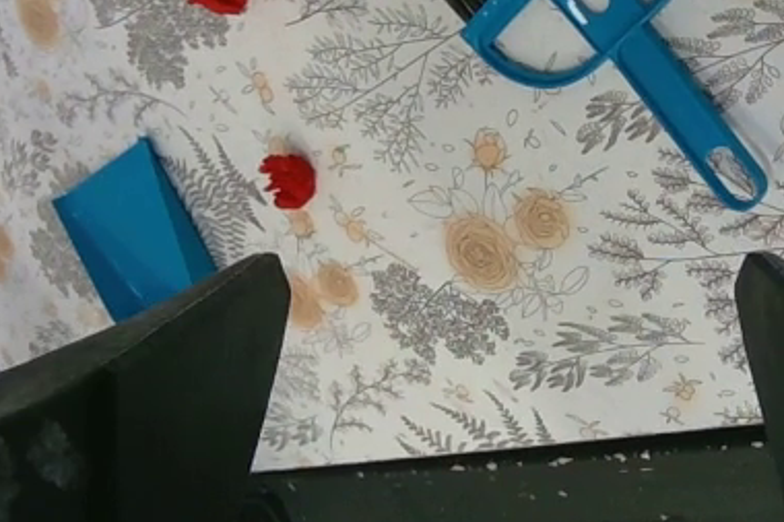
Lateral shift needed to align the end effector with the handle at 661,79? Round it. 6 centimeters to the right
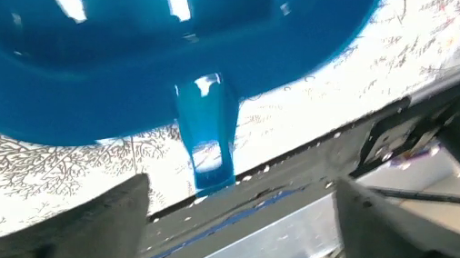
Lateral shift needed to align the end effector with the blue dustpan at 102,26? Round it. 4 centimeters to the left
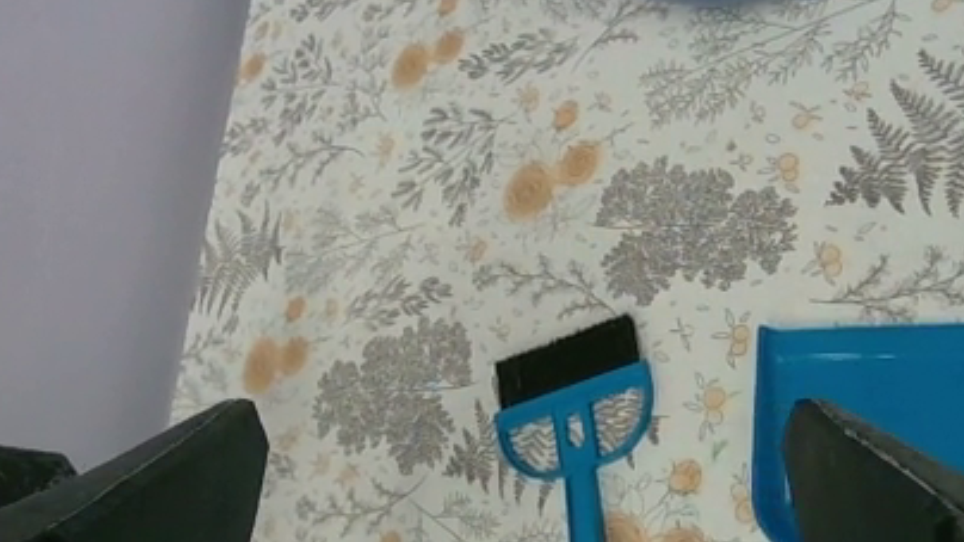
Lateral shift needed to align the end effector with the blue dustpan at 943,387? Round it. 19 centimeters to the right
